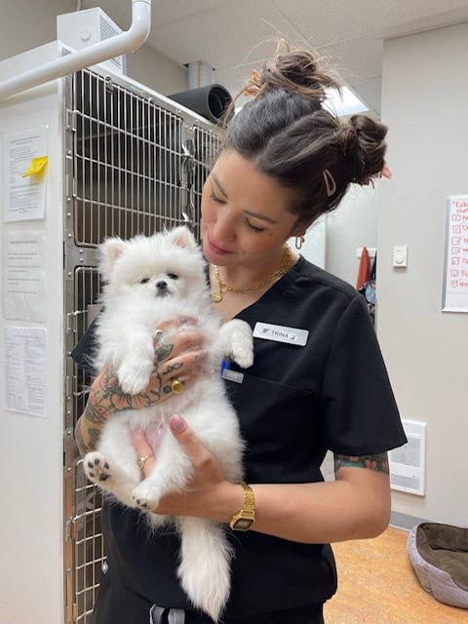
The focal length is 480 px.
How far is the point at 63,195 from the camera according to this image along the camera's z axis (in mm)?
1479

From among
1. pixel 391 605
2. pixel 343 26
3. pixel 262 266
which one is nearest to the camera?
pixel 262 266

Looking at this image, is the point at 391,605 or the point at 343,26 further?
the point at 343,26

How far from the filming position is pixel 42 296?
5.05 ft

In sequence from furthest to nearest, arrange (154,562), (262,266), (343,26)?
(343,26) → (262,266) → (154,562)

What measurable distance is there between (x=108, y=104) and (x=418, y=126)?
6.17ft

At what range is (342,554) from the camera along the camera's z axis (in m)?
2.59

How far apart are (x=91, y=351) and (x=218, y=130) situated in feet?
4.51

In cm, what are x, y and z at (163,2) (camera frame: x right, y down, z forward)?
(-35, -155, 239)

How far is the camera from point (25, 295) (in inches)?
62.2

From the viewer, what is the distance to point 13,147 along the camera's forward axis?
1.59m

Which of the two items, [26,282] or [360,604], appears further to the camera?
[360,604]

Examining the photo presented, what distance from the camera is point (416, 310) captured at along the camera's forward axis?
2811 mm

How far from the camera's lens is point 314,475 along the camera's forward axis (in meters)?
0.87

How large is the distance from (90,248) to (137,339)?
677 mm

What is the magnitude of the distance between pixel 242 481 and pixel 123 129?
53.9 inches

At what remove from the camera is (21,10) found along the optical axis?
219 cm

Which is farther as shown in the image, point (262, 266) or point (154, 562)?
point (262, 266)

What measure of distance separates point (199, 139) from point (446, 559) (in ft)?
7.71

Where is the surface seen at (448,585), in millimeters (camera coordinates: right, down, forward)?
(985, 1259, 2195)

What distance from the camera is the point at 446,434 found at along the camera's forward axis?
8.95 feet

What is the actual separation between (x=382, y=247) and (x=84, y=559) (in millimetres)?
2287

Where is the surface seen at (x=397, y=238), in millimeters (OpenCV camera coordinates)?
(979, -441, 2857)
